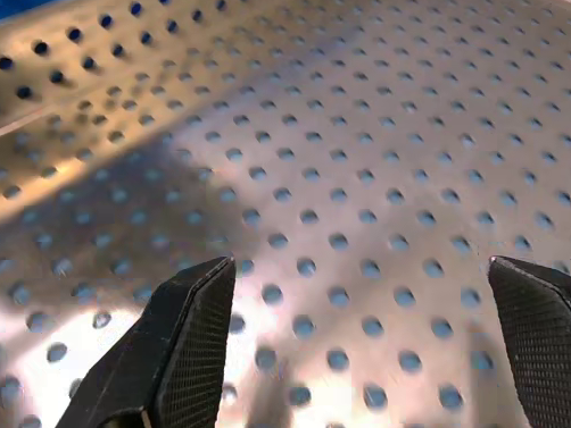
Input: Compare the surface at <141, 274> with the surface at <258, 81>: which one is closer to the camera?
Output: the surface at <141, 274>
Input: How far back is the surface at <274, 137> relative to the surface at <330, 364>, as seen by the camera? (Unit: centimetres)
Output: about 6.2 cm
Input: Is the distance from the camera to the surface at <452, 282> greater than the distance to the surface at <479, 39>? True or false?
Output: false
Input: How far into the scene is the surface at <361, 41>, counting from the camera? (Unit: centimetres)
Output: about 23.5 cm
